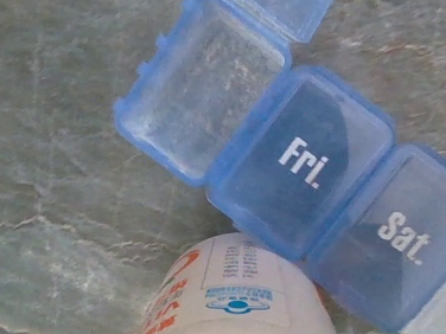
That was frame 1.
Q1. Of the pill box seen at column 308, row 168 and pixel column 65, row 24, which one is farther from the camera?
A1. Ranking pixel column 65, row 24 and the pill box seen at column 308, row 168 by depth, the farther comes out as pixel column 65, row 24.

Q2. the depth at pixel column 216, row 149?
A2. Seen from the camera, pixel column 216, row 149 lies at a depth of 114mm.

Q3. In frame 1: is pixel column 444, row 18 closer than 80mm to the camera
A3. No.

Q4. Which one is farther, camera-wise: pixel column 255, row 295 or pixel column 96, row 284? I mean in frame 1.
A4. Of the two, pixel column 255, row 295 and pixel column 96, row 284, the farther is pixel column 96, row 284.

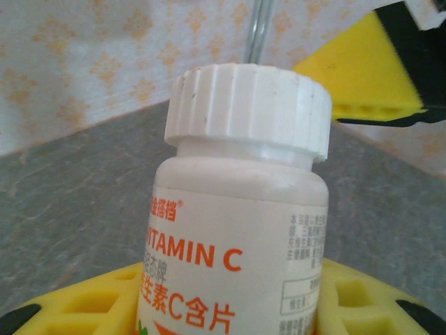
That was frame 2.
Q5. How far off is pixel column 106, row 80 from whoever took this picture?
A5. Pixel column 106, row 80 lies at roughly 498mm from the camera.

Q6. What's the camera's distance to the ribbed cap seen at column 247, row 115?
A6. The camera depth at the ribbed cap seen at column 247, row 115 is 57mm.

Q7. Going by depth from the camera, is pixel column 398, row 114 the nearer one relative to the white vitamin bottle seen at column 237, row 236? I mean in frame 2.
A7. No.

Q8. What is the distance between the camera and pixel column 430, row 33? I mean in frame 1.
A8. Pixel column 430, row 33 appears at a camera distance of 120mm.

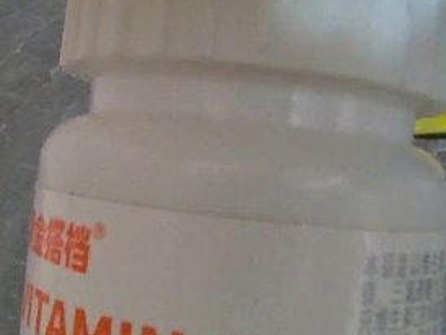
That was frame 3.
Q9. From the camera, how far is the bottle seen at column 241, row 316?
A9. From the viewpoint of this photo, the bottle seen at column 241, row 316 is 54mm away.

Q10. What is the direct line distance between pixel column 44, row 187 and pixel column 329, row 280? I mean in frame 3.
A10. The 3D distance between pixel column 44, row 187 and pixel column 329, row 280 comes to 30mm.

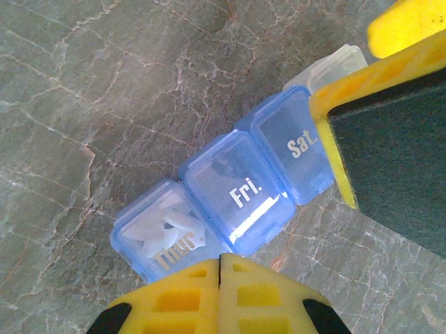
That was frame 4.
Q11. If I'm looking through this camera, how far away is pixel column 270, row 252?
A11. The estimated depth of pixel column 270, row 252 from the camera is 127mm.

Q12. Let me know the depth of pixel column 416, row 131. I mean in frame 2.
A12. The estimated depth of pixel column 416, row 131 from the camera is 583mm.

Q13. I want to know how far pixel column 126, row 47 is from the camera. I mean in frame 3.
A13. Pixel column 126, row 47 has a depth from the camera of 61mm.

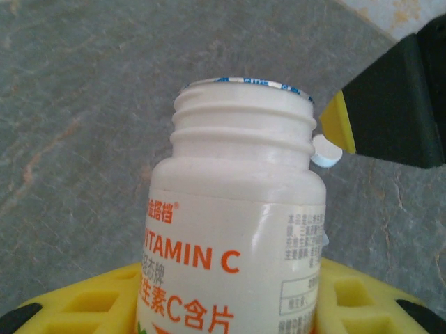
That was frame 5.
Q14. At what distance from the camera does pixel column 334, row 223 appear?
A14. The estimated depth of pixel column 334, row 223 from the camera is 307mm.

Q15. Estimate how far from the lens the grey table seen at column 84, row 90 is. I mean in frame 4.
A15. The grey table seen at column 84, row 90 lies at roughly 96mm from the camera.

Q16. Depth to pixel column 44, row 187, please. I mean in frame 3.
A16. Along the camera's viewing axis, pixel column 44, row 187 is 65mm out.

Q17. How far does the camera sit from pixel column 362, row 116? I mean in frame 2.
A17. The estimated depth of pixel column 362, row 116 from the camera is 139mm.

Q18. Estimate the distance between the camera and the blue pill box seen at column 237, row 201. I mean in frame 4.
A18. The blue pill box seen at column 237, row 201 sits 95mm from the camera.

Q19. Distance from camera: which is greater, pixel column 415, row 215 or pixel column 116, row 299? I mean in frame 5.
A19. Between pixel column 415, row 215 and pixel column 116, row 299, the object deeper in the scene is pixel column 415, row 215.

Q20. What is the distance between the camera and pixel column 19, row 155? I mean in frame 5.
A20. The depth of pixel column 19, row 155 is 276mm.

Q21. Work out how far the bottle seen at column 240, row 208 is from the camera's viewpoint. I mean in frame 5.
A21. Measured from the camera, the bottle seen at column 240, row 208 is 54mm away.

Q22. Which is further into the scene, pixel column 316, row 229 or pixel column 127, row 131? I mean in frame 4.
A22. Of pixel column 316, row 229 and pixel column 127, row 131, the more distant from the viewpoint is pixel column 316, row 229.

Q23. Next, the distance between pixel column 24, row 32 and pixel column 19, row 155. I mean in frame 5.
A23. Pixel column 19, row 155 lies at a distance from pixel column 24, row 32 of about 198mm.

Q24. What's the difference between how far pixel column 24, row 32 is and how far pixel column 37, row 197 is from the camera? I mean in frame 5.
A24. The distance from the camera to pixel column 24, row 32 exceeds that to pixel column 37, row 197 by 104mm.

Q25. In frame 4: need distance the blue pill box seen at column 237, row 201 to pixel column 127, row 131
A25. From the blue pill box seen at column 237, row 201 to pixel column 127, row 131 it is 48mm.

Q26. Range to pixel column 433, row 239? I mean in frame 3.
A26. The depth of pixel column 433, row 239 is 63mm.

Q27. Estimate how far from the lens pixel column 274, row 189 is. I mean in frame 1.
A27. From the lens, pixel column 274, row 189 is about 107mm away.

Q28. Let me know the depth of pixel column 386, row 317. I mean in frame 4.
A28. The distance between the lens and pixel column 386, row 317 is 157mm.

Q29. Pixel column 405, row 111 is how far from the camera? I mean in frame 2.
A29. Measured from the camera, pixel column 405, row 111 is 130mm away.

